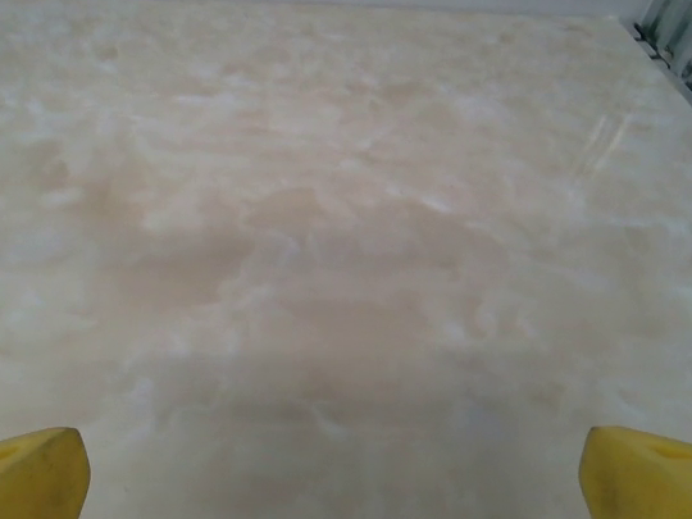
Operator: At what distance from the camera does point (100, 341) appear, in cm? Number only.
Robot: 18
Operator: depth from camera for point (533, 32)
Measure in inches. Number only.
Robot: 15
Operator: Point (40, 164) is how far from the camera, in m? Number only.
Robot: 0.24
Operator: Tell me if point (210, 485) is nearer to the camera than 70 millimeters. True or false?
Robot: False.
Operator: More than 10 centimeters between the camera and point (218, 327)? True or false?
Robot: True.
